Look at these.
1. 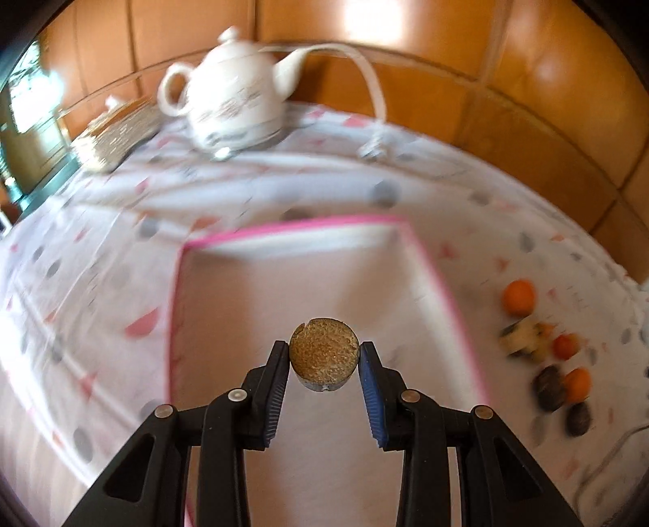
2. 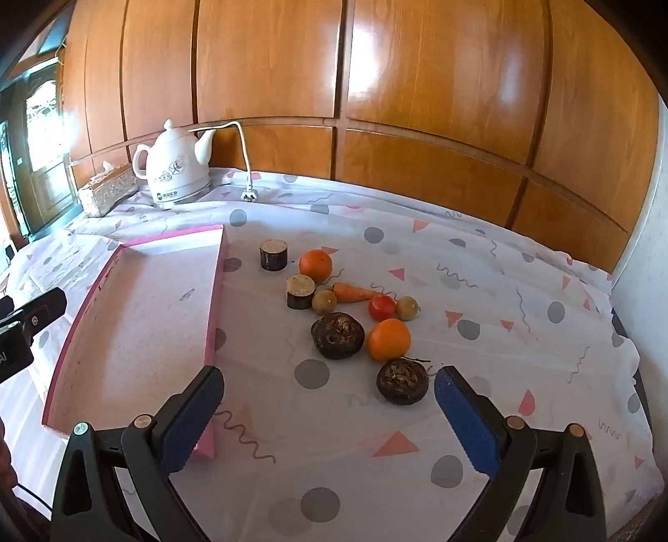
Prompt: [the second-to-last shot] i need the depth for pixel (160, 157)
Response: 0.312 meters

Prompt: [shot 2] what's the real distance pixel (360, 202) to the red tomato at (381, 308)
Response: 0.267 meters

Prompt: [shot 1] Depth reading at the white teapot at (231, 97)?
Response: 0.235 meters

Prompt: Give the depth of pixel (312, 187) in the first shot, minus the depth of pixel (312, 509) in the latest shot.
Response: 0.121 meters

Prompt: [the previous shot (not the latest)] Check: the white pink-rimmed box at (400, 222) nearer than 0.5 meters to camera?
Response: yep

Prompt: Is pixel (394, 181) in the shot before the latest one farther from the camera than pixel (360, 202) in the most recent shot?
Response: nope

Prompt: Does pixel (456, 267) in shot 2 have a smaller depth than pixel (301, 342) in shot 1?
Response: nope

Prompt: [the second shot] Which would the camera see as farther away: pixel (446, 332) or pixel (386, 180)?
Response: pixel (386, 180)

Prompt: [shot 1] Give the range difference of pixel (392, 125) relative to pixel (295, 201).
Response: 0.093 meters

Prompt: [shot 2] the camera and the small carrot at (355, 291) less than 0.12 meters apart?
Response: nope

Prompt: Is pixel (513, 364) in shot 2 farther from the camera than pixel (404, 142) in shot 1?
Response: nope

